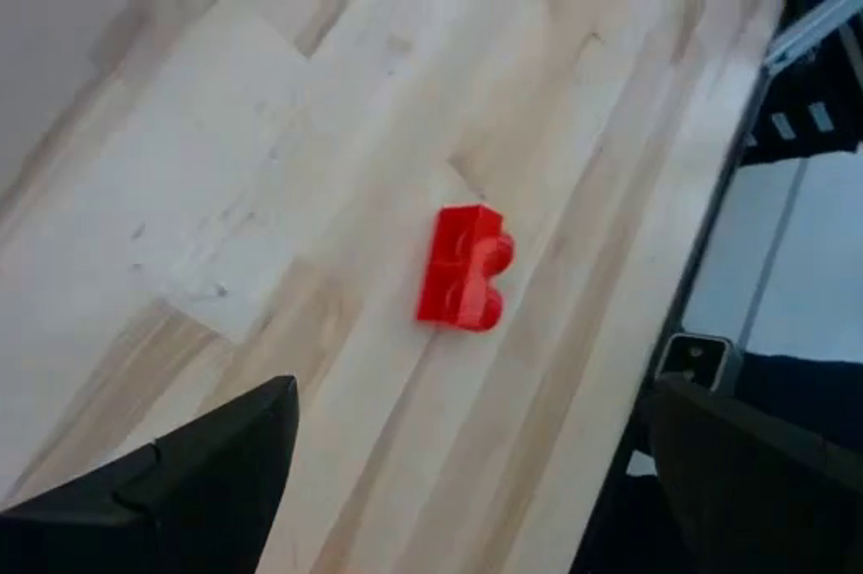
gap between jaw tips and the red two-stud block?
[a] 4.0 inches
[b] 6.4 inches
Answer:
[b] 6.4 inches
